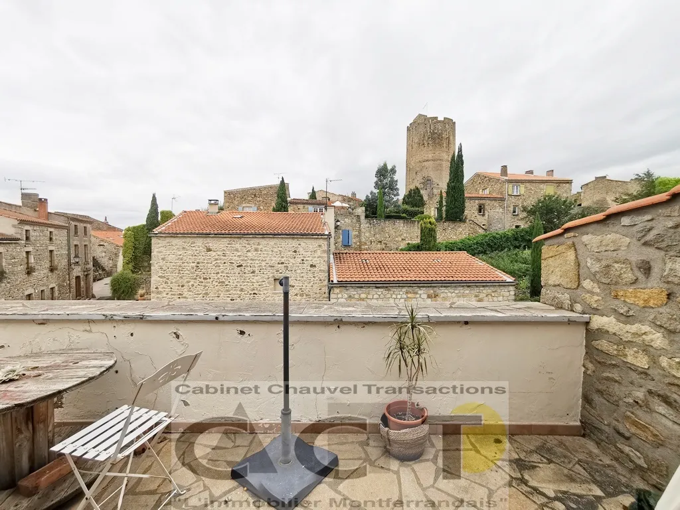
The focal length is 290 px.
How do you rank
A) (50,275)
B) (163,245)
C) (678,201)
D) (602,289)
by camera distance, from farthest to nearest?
(50,275) → (163,245) → (602,289) → (678,201)

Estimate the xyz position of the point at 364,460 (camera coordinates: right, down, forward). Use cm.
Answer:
(18, 156, 221)

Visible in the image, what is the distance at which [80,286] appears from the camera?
20.1m

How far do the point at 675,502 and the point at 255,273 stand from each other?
11.4 m

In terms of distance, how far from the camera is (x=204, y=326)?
2.49m

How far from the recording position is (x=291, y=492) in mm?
1851

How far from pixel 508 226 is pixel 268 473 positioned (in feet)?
101

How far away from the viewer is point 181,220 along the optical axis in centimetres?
1227

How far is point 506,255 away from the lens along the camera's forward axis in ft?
66.0

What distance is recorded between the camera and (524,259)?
60.2 feet

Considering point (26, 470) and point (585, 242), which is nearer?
point (26, 470)

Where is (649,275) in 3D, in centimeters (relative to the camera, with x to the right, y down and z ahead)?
(212, 14, 200)

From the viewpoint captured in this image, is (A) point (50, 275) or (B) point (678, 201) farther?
(A) point (50, 275)

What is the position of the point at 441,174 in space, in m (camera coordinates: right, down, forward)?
(12.29, -9.65, 35.03)

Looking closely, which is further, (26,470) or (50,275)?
(50,275)

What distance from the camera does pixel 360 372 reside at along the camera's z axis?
254 centimetres

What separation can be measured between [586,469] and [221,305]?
10.8ft

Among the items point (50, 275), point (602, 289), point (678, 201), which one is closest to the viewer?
point (678, 201)

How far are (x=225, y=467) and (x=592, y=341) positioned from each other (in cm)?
309

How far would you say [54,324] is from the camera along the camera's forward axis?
2451 mm

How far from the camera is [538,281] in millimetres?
13375

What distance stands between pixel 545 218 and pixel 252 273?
2353 cm

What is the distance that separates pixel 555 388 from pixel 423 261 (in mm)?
9151
